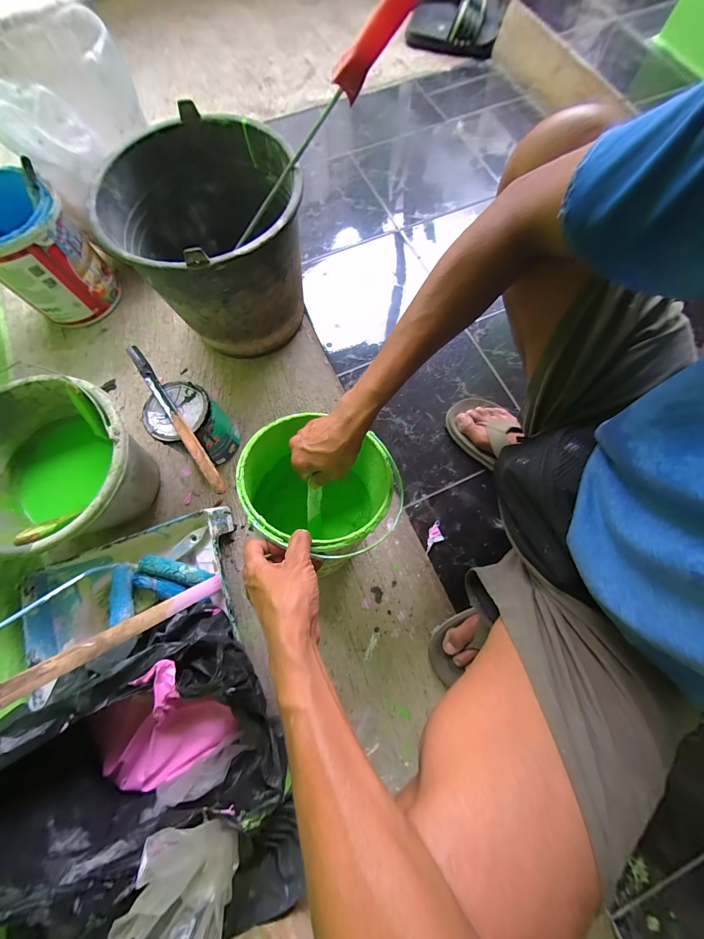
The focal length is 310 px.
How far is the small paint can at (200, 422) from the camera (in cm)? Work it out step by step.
Edges: (145, 403), (240, 443)
Real span across the view: about 18.2 cm
Span in pixels = sqrt((240 - 145)^2 + (443 - 403)^2) = 103 px
Depth = focal length * real span / span in pixels = 310 * 18.2 / 103 = 54.8 cm
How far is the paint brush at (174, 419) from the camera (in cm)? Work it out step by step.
Edges: (129, 346), (223, 493)
Real span across the view: about 26.7 cm
Span in pixels = sqrt((223 - 129)^2 + (493 - 346)^2) = 174 px
Depth = focal length * real span / span in pixels = 310 * 26.7 / 174 = 47.6 cm
